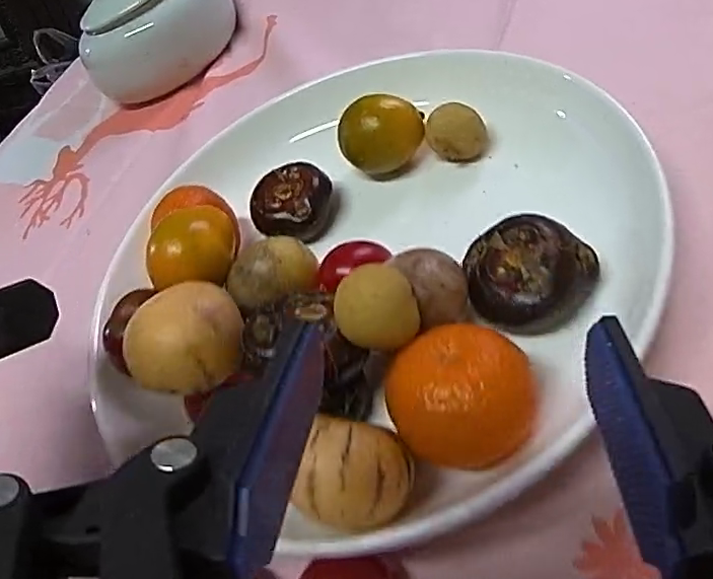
(1) In terms of distance to the camera, which is greater: the surface at <137, 205> or the surface at <205, 463>?
1: the surface at <205, 463>
2: the surface at <137, 205>
Solution: 2
(2) In terms of distance to the camera, which is greater: the surface at <67, 451> or the surface at <319, 56>?
1: the surface at <319, 56>
2: the surface at <67, 451>
Solution: 1
(3) From this vantage point, how far off is the surface at <97, 55>?
1: 44.1cm
2: 83.9cm
Solution: 1
(4) Looking at this photo, what's the depth of the surface at <27, 189>?
1: 45.9cm
2: 29.4cm
3: 71.5cm
4: 18.9cm
Solution: 1
(5) Depth to the surface at <229, 91>, please.
1: 117.2cm
2: 70.3cm
3: 42.2cm
4: 195.2cm
Solution: 3
(6) how far between the surface at <319, 56> and the surface at <67, 451>
1: 217.2cm
2: 56.6cm
3: 28.9cm
4: 110.8cm
Solution: 3
(7) Length of the straight line joining the surface at <205, 463> and the surface at <229, 91>?
1: 84.5cm
2: 38.0cm
3: 56.7cm
4: 25.4cm
Solution: 2
